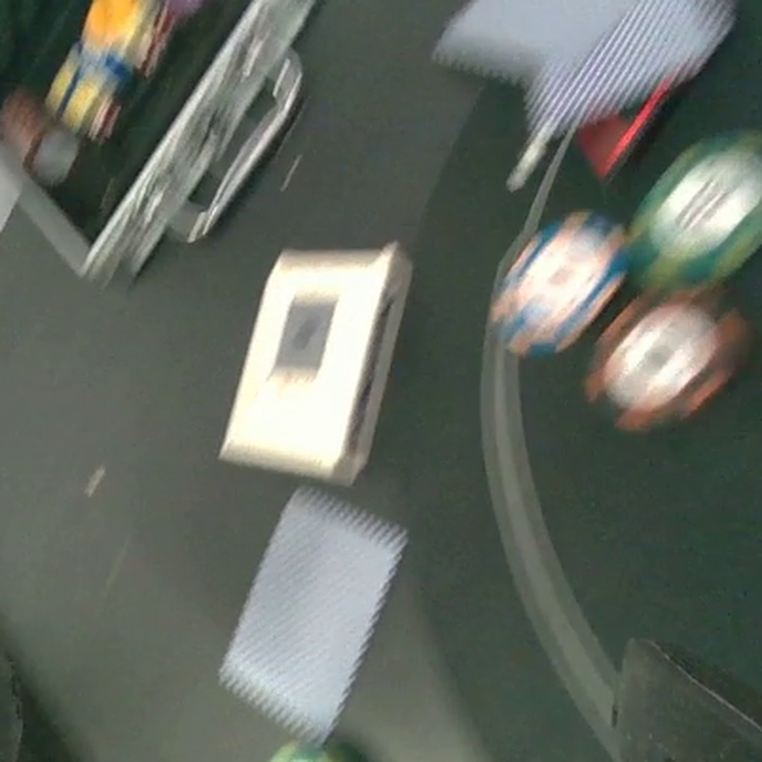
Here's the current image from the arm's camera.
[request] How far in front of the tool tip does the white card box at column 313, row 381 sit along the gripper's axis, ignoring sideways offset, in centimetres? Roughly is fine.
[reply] 22 centimetres
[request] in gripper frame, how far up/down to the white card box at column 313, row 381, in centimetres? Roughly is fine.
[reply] 5 centimetres down
